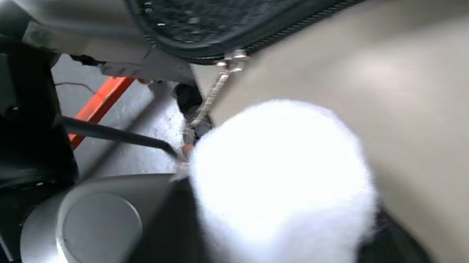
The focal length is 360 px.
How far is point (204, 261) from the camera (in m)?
0.07
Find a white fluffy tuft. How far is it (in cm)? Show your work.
Pixel: (280, 193)
Endpoints: (216, 253), (375, 208)
Size in pixels = √((375 - 216)² + (253 - 208)²) = 165 px
True size ≈ 3.1 cm
Depth = focal length · true size / size in pixels = 360 · 3.1 / 165 = 6.8 cm
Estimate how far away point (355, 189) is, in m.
0.07
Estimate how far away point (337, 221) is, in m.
0.06
